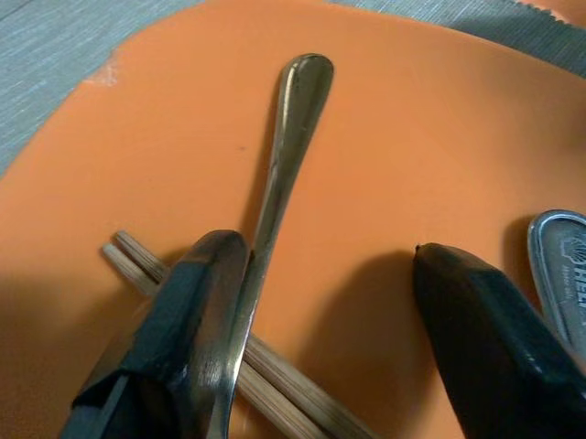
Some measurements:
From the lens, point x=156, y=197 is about 11.8 centimeters away.
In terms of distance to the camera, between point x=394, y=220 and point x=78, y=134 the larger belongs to point x=78, y=134.
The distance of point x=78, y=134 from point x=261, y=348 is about 9.9 centimeters.
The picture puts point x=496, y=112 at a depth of 12.1 centimeters.
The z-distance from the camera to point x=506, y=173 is 11.1 centimeters.
